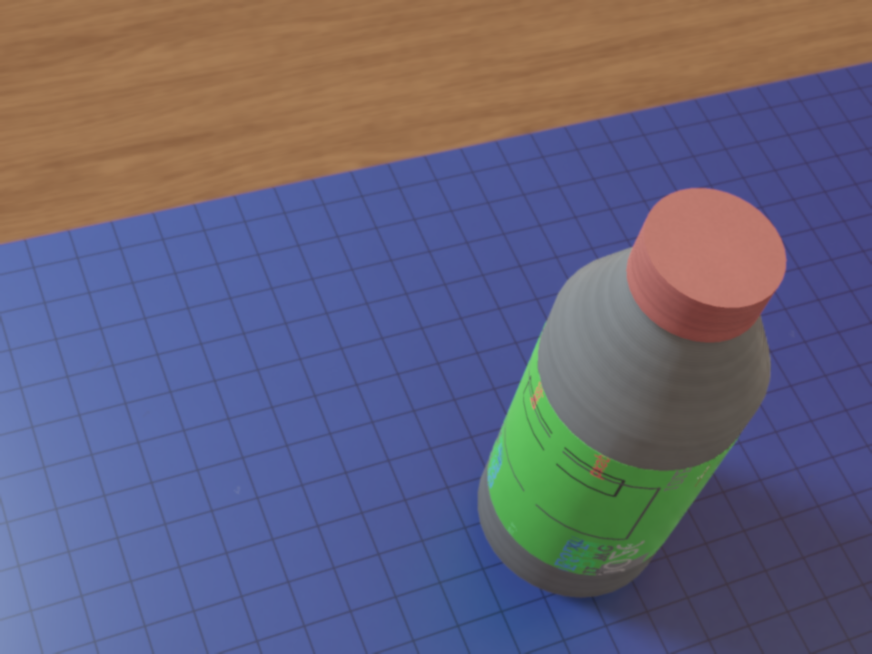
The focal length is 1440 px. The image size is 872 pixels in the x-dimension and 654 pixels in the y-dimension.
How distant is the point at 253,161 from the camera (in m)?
1.49

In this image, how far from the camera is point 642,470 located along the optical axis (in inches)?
12.59

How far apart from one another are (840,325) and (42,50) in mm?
1244

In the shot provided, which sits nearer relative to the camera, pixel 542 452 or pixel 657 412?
pixel 657 412

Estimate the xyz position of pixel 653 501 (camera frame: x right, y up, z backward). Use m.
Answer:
(0.051, -0.041, -0.334)

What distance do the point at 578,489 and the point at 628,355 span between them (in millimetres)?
45

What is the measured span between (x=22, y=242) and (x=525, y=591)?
6.84 inches

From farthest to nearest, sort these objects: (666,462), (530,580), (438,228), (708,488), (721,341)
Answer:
(438,228)
(708,488)
(530,580)
(666,462)
(721,341)

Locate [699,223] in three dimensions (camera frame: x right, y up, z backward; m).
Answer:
(0.054, 0.021, -0.295)

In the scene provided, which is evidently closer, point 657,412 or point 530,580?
point 657,412

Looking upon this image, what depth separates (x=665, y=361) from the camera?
30.0 centimetres

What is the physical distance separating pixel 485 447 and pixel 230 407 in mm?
71

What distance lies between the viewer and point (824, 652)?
0.38 meters

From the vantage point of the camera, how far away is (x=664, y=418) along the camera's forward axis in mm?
306

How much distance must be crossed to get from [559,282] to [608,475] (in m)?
0.12

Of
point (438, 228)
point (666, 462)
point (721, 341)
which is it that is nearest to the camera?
point (721, 341)

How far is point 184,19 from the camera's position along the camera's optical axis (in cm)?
158.3

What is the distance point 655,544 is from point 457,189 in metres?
0.14

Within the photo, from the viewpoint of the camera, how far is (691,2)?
5.693 feet

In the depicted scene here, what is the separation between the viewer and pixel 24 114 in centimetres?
147.5

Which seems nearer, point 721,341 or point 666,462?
point 721,341

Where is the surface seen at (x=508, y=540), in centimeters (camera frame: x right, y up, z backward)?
(1.9, -5.5, -37.3)

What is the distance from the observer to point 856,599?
394 millimetres
